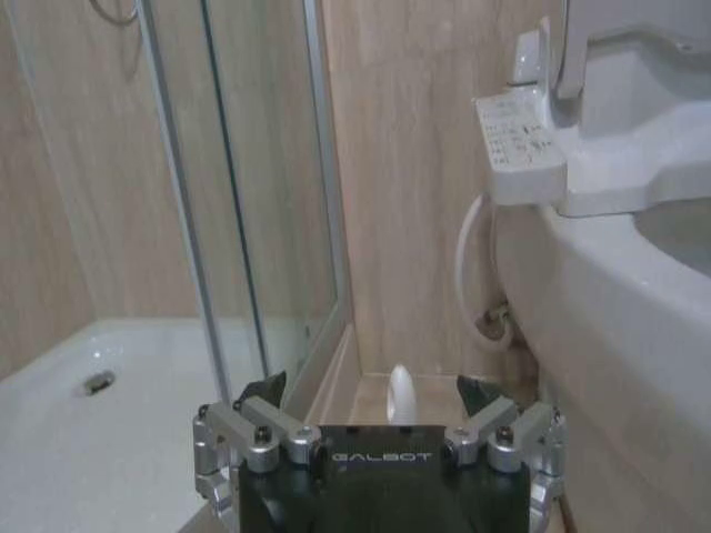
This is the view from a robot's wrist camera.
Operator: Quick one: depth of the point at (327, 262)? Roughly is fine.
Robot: ~85 cm.
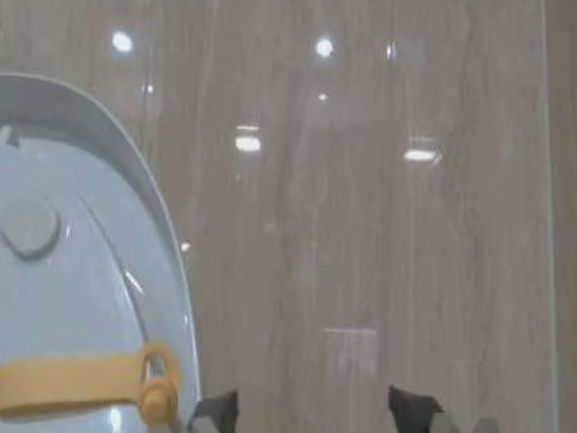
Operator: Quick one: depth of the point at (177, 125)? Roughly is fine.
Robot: ~59 cm.
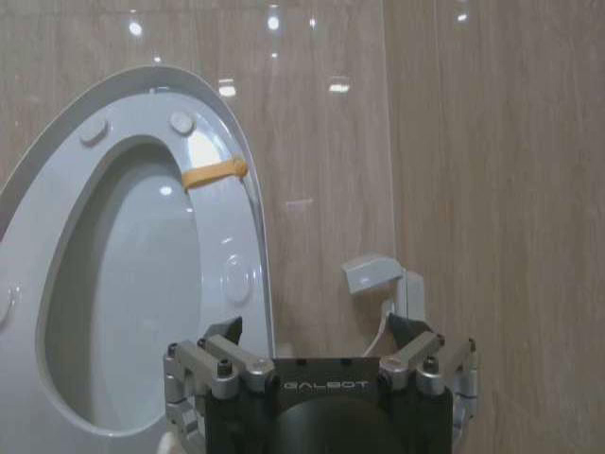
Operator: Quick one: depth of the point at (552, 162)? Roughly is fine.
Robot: ~32 cm.
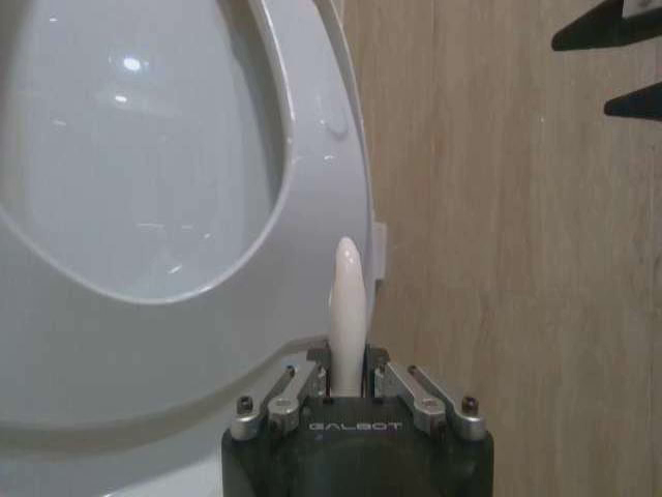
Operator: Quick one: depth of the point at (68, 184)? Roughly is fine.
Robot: ~24 cm.
